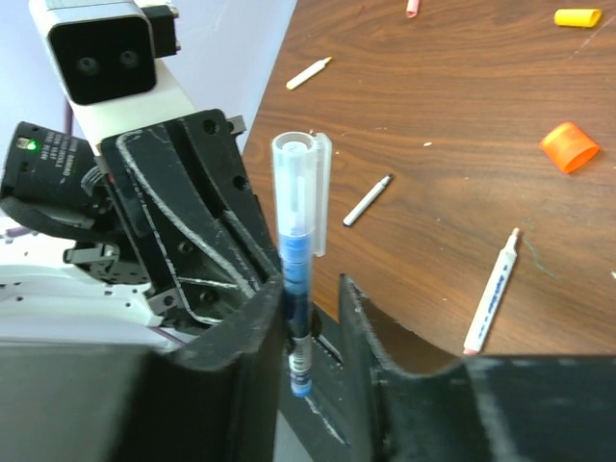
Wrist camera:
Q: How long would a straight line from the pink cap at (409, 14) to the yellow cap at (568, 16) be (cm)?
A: About 20.6 cm apart.
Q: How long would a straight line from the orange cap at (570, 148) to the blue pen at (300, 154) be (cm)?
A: About 27.5 cm apart.
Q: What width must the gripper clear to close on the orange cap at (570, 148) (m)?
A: It's about 0.034 m across.
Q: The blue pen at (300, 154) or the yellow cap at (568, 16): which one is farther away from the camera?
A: The farther one is the yellow cap.
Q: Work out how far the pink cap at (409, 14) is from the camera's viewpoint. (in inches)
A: Around 18.4 in.
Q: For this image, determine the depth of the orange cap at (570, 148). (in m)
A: About 0.280 m from the camera.
